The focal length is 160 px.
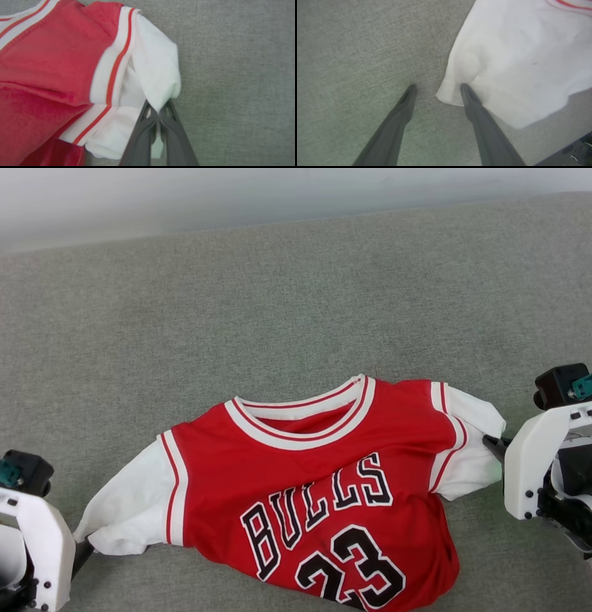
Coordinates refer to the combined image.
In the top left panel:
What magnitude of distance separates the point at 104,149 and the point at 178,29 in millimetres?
115

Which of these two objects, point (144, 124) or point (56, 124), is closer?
point (144, 124)

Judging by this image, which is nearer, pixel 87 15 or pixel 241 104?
pixel 241 104

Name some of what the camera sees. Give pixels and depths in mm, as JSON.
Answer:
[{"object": "garment", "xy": [34, 87], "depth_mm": 108}]

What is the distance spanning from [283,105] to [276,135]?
0.079 ft

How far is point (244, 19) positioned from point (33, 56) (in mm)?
171

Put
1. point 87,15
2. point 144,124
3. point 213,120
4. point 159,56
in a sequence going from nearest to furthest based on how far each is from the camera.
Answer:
point 144,124
point 159,56
point 213,120
point 87,15

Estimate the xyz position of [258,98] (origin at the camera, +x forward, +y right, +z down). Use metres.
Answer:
(0.115, 0.088, 0.012)

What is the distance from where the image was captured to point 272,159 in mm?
108

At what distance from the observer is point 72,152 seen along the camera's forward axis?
0.419 feet

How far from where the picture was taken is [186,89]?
0.412ft

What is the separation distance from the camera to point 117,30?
5.10 inches

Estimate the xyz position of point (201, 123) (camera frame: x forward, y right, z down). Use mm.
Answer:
(121, 43, 33)

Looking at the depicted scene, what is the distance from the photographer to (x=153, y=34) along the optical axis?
0.109m

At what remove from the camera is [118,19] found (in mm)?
130

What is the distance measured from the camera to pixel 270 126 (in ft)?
0.363

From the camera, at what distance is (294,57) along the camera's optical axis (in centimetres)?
11.4

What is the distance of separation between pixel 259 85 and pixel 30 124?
168 mm
